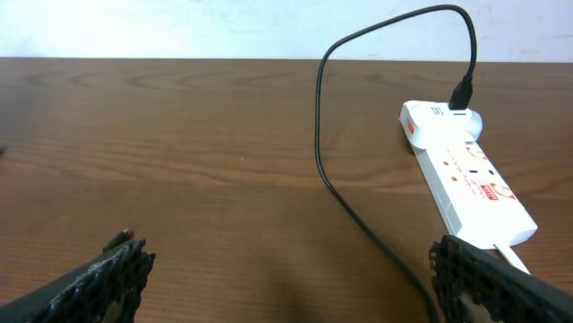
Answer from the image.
Quick one: is the white adapter at (486, 218) leftward of the tool tip?
nope
Which way should you move, and how far in each direction, so you point directly at the black plug at (462, 91)?
right by 7.0 inches, up by 0.6 inches
find the forward offset of the white adapter at (486, 218) from the fingertips along the approach axis
about 4.8 inches
Compute the distance along the gripper's forward axis from the finger tips to the black plug at (462, 91).
about 8.7 inches
